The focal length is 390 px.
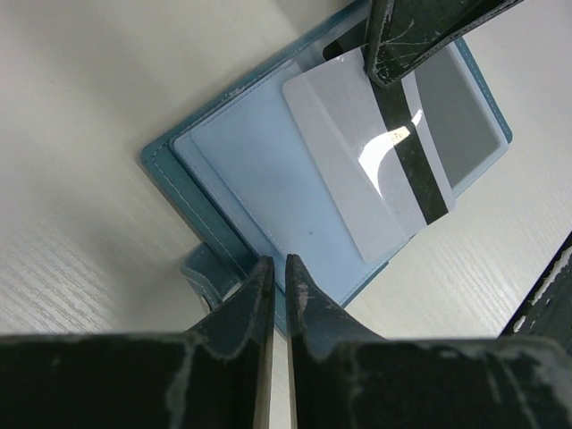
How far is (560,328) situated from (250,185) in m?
0.210

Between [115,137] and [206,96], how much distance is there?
0.037 meters

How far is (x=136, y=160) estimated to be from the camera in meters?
0.142

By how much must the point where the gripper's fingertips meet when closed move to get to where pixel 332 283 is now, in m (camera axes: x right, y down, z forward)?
(0.022, 0.010, 0.014)

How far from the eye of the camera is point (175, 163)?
0.140 m

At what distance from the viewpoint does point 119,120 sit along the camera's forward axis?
139 millimetres

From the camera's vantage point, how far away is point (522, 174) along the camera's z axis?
216mm

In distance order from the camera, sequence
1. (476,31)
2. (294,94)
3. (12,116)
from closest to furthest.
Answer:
(12,116) → (294,94) → (476,31)

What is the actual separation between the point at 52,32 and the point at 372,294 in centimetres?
16.3

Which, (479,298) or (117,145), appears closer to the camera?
(117,145)

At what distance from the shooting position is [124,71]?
140mm

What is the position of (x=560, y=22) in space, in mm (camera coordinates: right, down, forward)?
(162, -113, 226)

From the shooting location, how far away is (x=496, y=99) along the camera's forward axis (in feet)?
0.681

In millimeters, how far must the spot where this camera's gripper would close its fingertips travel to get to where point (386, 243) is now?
53

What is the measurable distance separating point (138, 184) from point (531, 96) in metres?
0.215

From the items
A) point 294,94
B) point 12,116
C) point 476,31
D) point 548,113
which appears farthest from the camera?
point 548,113

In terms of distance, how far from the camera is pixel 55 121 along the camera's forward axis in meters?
0.132

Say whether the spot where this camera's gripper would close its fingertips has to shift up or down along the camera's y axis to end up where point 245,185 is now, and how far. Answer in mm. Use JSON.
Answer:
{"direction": "up", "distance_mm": 30}

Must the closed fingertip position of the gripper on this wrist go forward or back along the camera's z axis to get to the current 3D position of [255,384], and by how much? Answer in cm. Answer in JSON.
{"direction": "back", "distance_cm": 9.5}

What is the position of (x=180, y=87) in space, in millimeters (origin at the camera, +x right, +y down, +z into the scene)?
(-40, -49, 147)

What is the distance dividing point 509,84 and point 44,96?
0.223 metres

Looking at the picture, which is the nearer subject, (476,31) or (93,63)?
(93,63)

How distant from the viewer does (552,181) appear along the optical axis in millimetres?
225

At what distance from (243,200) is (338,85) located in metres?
0.062

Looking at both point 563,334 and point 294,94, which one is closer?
point 294,94

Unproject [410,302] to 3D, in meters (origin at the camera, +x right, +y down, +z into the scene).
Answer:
(0.061, 0.043, 0.188)

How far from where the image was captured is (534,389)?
0.031 meters
